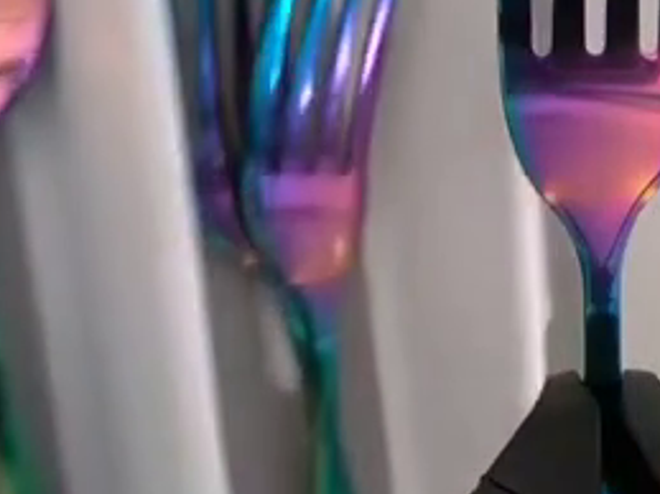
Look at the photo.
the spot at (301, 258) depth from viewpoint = 0.16 m
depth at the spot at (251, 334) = 0.17 m
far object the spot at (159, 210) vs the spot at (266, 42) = the spot at (266, 42)
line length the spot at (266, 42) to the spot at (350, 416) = 0.08 m
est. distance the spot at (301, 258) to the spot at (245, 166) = 0.02 m
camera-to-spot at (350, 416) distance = 0.17 m
